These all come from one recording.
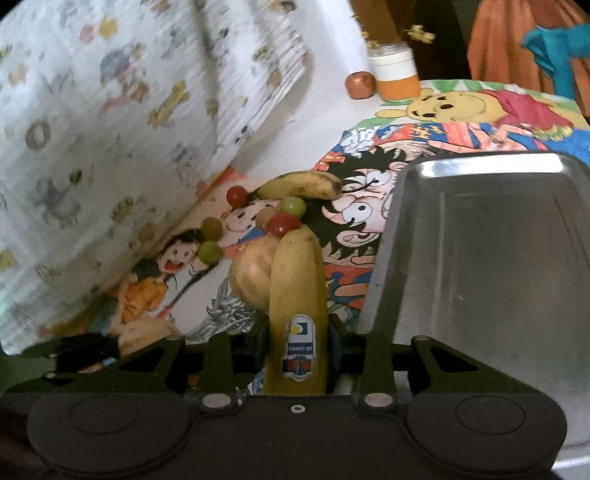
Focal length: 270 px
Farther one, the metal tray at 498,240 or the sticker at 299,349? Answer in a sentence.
Checking the metal tray at 498,240 against the sticker at 299,349, the farther from the camera turns out to be the metal tray.
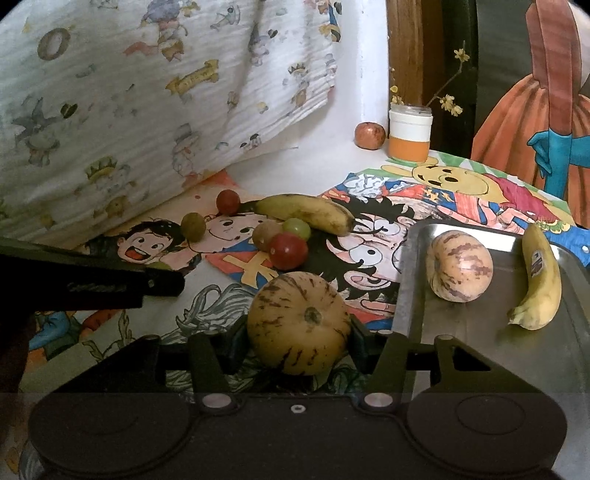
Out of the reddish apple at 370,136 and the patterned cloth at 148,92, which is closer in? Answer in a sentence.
Of the reddish apple at 370,136 and the patterned cloth at 148,92, the one in front from the camera's view is the patterned cloth.
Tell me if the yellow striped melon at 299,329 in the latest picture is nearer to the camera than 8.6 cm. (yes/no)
no
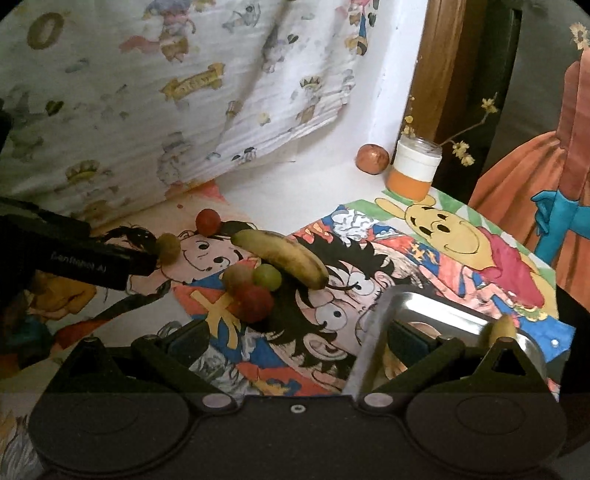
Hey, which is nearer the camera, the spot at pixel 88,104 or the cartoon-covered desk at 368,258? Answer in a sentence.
Between the spot at pixel 88,104 and the cartoon-covered desk at 368,258, the one more in the foreground is the spot at pixel 88,104.
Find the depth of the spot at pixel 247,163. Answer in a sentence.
The spot at pixel 247,163 is at a depth of 38.1 cm.
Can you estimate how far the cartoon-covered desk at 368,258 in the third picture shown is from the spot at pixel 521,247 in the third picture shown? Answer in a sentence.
The distance from the spot at pixel 521,247 in the third picture shown to the cartoon-covered desk at 368,258 in the third picture shown is 36.5 cm.
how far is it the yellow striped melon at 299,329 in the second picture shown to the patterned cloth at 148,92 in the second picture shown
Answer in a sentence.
A straight line from the yellow striped melon at 299,329 in the second picture shown to the patterned cloth at 148,92 in the second picture shown would be 27.6 cm long.
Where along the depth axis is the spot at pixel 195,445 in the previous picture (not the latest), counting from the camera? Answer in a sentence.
From where the picture was taken, the spot at pixel 195,445 in the previous picture (not the latest) is about 4.0 cm away.
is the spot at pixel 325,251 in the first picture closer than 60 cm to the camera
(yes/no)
yes
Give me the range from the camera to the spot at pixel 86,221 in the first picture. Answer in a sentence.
Relative to the camera, the spot at pixel 86,221 in the first picture sits at a depth of 25.7 cm.
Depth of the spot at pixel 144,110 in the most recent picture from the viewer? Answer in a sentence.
From where the picture was taken, the spot at pixel 144,110 in the most recent picture is about 21.1 cm away.
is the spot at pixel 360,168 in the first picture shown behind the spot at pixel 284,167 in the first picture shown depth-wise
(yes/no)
no
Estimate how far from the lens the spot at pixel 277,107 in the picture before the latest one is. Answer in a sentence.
The spot at pixel 277,107 in the picture before the latest one lies at roughly 36.3 cm from the camera.
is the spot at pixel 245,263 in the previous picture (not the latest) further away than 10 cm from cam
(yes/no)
yes
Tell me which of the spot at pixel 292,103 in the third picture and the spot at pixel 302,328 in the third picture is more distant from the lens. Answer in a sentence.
Of the spot at pixel 292,103 in the third picture and the spot at pixel 302,328 in the third picture, the one sitting further away is the spot at pixel 292,103 in the third picture.
